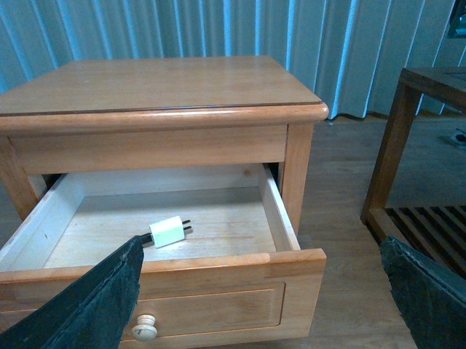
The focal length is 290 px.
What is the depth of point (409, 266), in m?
0.082
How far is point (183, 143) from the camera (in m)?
0.405
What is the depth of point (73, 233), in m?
0.461
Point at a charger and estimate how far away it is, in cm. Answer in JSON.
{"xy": [166, 231], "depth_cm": 43.7}
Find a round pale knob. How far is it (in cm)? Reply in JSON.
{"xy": [144, 329], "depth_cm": 28.8}
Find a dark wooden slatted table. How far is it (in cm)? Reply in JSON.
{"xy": [394, 138], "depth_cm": 79.4}
